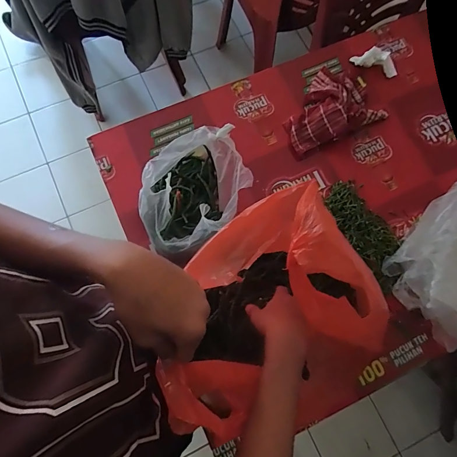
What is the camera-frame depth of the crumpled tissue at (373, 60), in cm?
86.9
